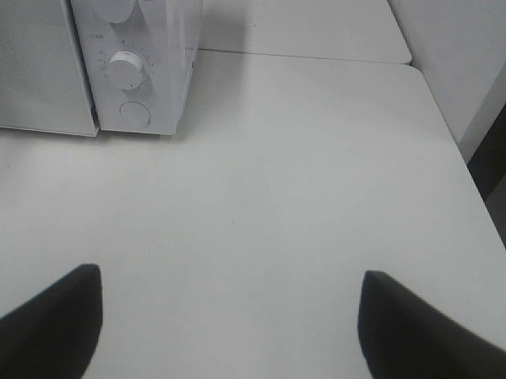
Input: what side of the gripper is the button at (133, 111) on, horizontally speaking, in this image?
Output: left
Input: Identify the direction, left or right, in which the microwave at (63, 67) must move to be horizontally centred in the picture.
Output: right
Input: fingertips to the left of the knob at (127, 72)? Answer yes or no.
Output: no
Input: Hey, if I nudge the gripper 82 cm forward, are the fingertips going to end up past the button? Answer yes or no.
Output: yes
